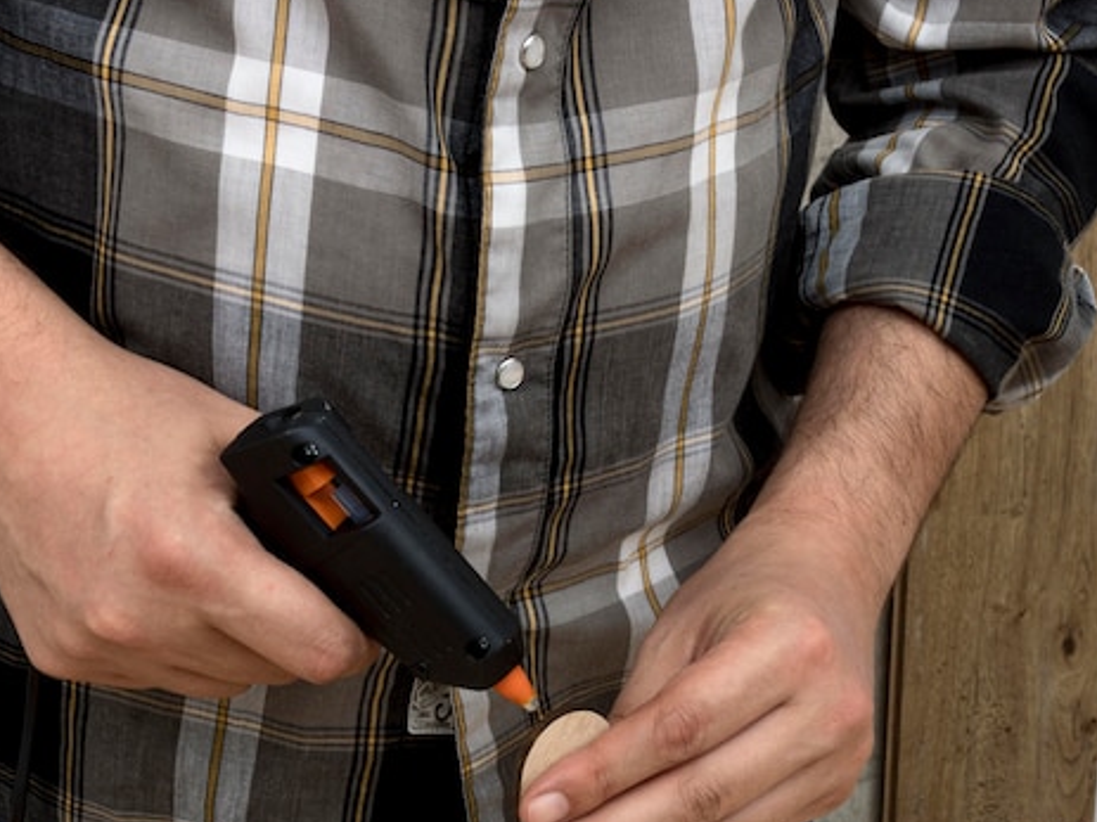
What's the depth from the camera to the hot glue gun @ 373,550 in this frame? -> 0.857 meters.
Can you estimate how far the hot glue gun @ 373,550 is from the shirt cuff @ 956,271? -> 0.356 meters.
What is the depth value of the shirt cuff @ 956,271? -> 1.078 meters.
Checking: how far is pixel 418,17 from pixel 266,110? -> 0.067 meters.
